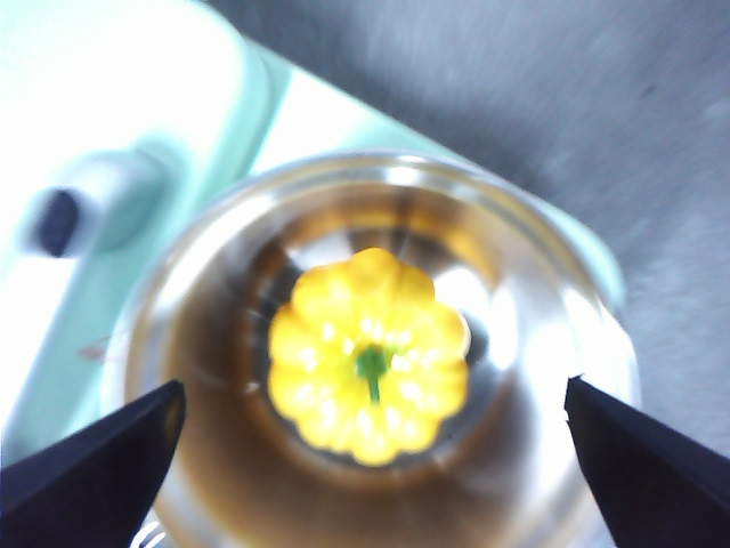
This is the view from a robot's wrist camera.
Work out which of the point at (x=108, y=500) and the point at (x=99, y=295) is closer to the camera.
The point at (x=108, y=500), I think.
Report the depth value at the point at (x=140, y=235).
Close to 0.198 m.
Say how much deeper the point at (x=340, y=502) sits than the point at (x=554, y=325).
Around 0.039 m, I think.
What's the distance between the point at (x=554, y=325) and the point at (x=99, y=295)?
About 0.164 m apart.
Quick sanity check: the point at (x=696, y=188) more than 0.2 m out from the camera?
Yes.
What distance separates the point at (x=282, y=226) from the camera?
The camera is 0.182 m from the point at (x=282, y=226).
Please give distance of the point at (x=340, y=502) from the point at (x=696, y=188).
It's about 0.242 m.
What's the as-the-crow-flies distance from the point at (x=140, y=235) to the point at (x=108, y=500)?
About 0.125 m apart.
